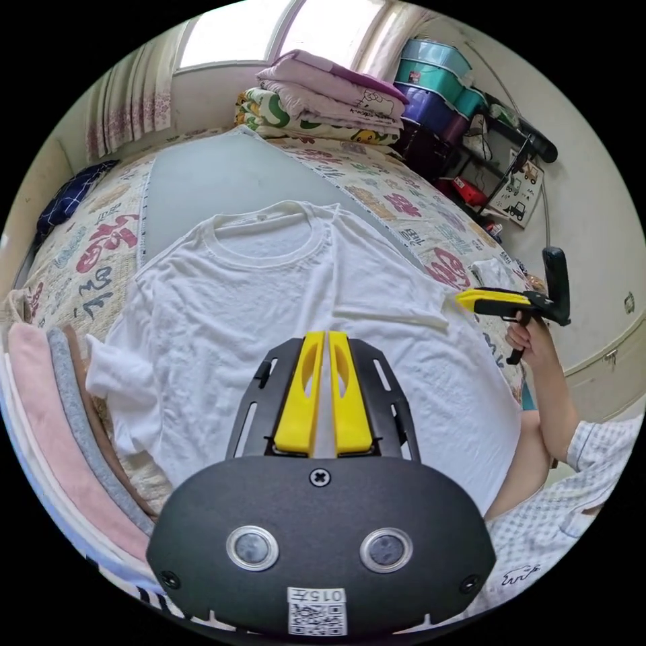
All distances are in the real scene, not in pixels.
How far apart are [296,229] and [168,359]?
470 millimetres

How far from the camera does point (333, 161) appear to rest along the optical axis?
0.946 m

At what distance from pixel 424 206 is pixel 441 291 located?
83.1 centimetres

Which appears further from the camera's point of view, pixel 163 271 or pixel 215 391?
pixel 163 271

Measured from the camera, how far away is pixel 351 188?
0.778 metres

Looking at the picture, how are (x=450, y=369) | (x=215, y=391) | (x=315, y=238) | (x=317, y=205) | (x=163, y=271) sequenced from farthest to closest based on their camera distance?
(x=317, y=205)
(x=315, y=238)
(x=450, y=369)
(x=163, y=271)
(x=215, y=391)

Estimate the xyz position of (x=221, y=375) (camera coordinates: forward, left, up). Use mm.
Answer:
(302, 184, -80)

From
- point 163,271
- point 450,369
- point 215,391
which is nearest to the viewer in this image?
point 215,391

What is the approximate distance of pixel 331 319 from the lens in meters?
0.404

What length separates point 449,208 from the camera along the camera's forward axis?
1.165 m

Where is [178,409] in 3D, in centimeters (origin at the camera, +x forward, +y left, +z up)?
(25.9, 25.9, -14.1)

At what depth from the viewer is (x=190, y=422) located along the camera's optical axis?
0.254 metres

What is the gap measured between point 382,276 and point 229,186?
0.671 m

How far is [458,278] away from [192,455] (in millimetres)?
1051

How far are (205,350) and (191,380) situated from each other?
6.1cm

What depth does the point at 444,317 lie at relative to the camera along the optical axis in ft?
1.642

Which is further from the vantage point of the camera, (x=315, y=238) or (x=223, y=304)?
(x=315, y=238)

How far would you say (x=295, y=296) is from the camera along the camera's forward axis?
0.407 m

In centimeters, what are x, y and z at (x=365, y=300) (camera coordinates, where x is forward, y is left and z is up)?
(45.2, -9.9, 7.2)

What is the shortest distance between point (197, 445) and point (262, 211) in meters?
0.626

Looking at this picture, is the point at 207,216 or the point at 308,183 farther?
the point at 308,183

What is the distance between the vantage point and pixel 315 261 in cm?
46.8

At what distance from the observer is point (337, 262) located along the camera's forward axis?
48.4cm
